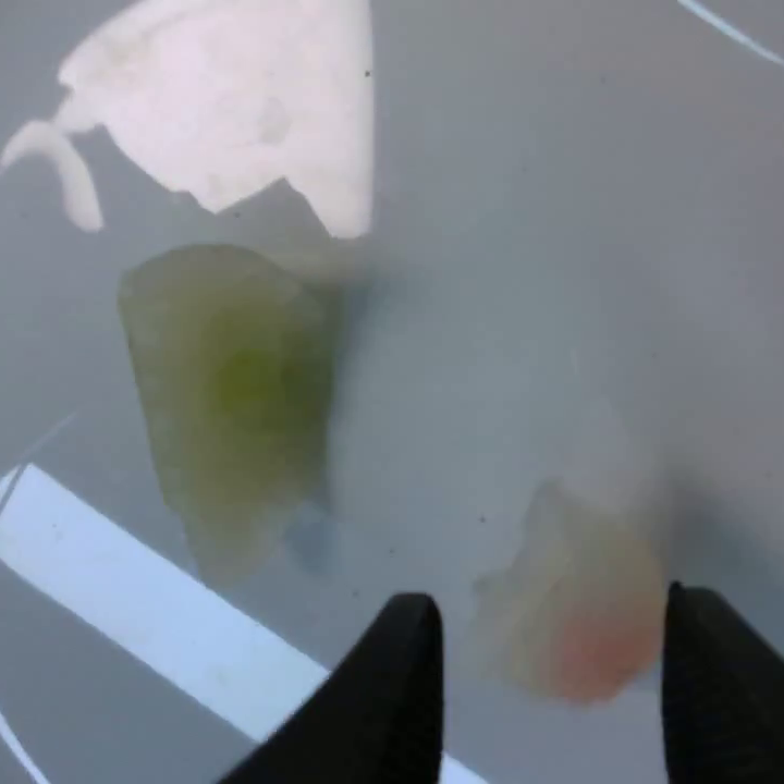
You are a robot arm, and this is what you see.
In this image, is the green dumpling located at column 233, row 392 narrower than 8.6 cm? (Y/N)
Y.
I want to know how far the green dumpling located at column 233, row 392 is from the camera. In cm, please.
18 cm.
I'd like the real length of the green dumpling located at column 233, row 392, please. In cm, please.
5 cm.
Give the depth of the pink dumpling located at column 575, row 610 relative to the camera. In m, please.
0.18 m.
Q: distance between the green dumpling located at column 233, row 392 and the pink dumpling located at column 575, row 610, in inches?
3 in.
